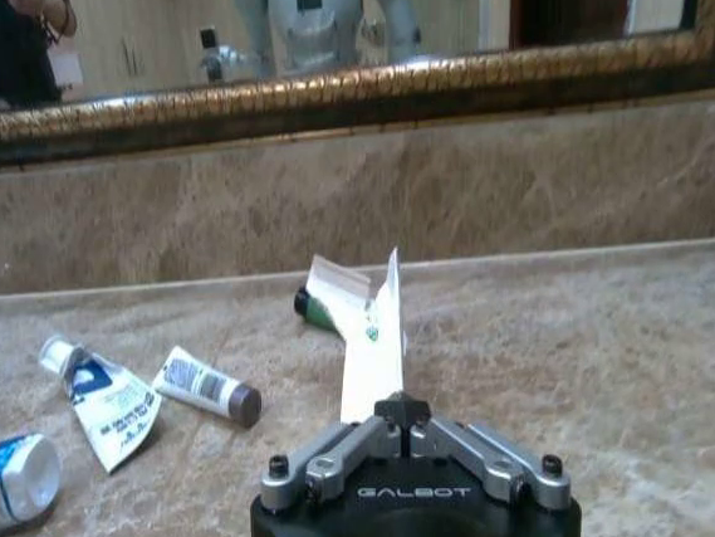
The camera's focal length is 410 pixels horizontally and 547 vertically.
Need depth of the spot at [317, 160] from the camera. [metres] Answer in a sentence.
From where the picture was taken, the spot at [317, 160] is about 0.495 metres away.
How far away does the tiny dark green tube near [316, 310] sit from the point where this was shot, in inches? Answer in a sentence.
The tiny dark green tube near [316, 310] appears at a camera distance of 16.0 inches.
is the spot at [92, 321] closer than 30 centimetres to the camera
No.
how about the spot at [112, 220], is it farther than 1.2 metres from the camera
No.
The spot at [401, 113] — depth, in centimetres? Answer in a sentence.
The distance from the camera to the spot at [401, 113] is 47.2 centimetres.
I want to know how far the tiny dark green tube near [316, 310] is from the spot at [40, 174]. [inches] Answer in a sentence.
The tiny dark green tube near [316, 310] and the spot at [40, 174] are 15.7 inches apart.
